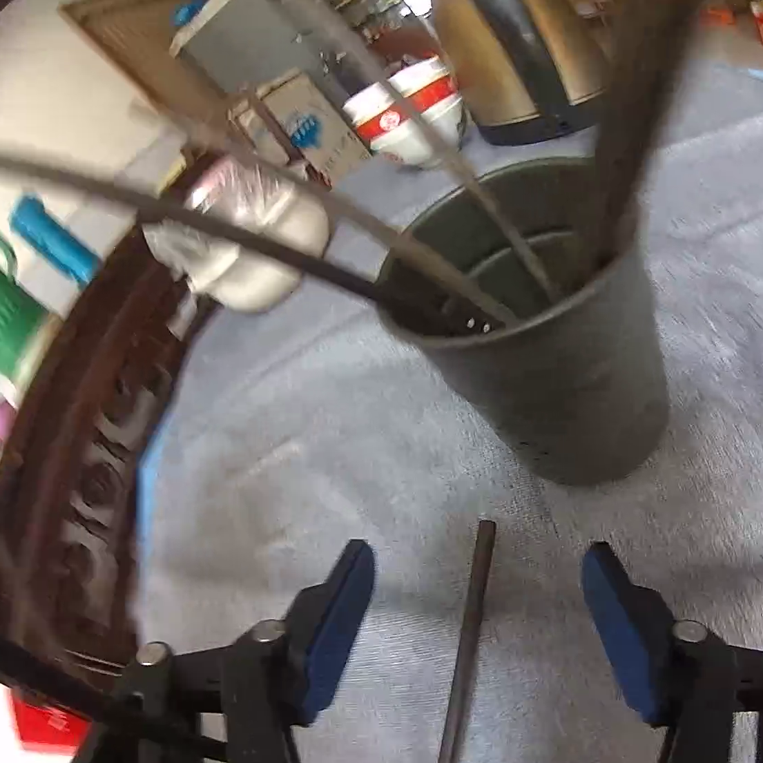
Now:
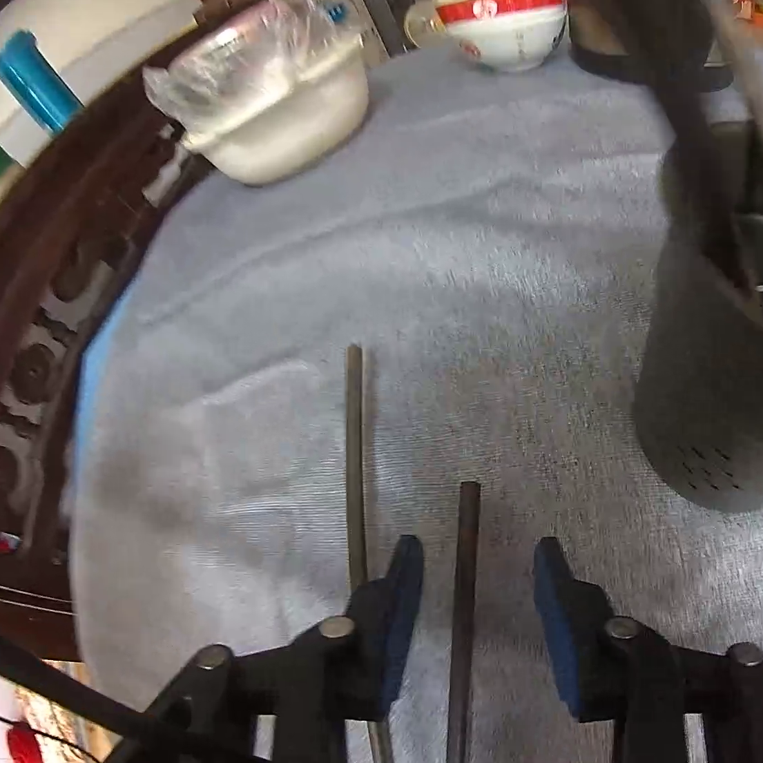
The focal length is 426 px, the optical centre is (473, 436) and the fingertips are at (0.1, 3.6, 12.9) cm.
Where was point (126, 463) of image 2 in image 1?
[180, 546]
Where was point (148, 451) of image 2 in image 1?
[195, 533]
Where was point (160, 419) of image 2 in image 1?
[201, 506]
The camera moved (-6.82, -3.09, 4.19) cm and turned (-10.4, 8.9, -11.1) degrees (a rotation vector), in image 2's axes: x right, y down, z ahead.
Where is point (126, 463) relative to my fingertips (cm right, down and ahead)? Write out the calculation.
Match in image 1: (180, 546)
Lens distortion: too large to triangulate
Depth by eye ≈ 21.7 cm
Right of the camera ≈ -23.6 cm
Down from the camera ≈ 1.9 cm
From the fingertips = (right, down, depth) - fingertips = (-23.6, 1.9, 21.7) - (0.1, 3.6, 12.9) = (-23.7, -1.7, 8.8) cm
If I closed now, would that point be between the fingertips? no
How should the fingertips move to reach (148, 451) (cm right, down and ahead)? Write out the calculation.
Match in image 1: (195, 533)
Lens distortion: large, but it mostly cancels out here
Corrected for the turn = (195, 533) rotated by (10.4, -8.9, 11.1) degrees = (86, 394)
Shift in x = 86 - 148 = -62 px
Pixels from centre = 86 - 473 = -387 px
Depth = (focal length × move right - pixels from centre × move ahead) / shift = (426 × (-6.82) - (-387) × 4.19) / (-62) = (-2905.32 - (-1621.53)) / (-62) = -1283.79 / (-62) = 20.7 cm
Right of the camera ≈ -20.2 cm
Down from the camera ≈ 0.9 cm
From the fingertips = (right, down, depth) - fingertips = (-20.2, 0.9, 20.7) - (0.1, 3.6, 12.9) = (-20.3, -2.7, 7.8) cm
If I closed now, would that point be between the fingertips? no
